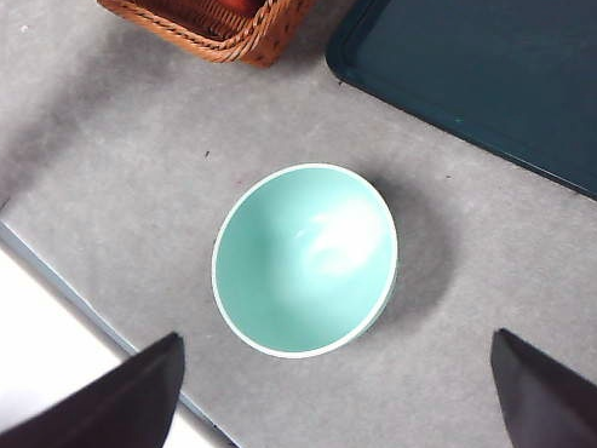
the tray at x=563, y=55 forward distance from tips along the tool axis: 27.8 centimeters.
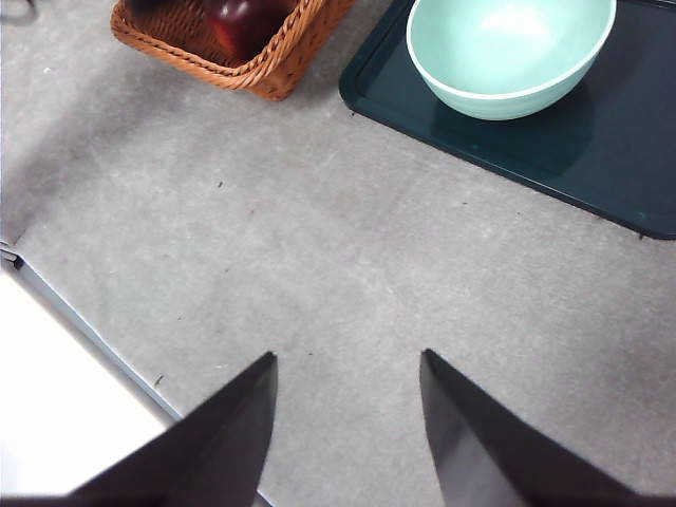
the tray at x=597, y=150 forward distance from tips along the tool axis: 19.9 centimeters.
